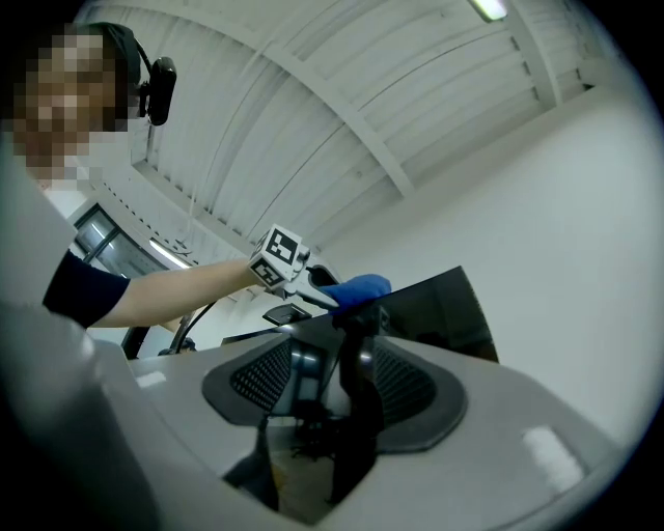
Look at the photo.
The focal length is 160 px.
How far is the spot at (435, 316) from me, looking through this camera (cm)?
It's about 21.8 centimeters away.
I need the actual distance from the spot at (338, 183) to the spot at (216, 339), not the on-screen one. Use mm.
I'd say 3259 millimeters.
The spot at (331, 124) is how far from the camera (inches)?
38.3 inches, roughly.
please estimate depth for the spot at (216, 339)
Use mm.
2348 millimeters or so.
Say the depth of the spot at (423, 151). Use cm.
Roughly 100.6 centimeters.
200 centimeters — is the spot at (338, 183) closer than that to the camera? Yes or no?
yes
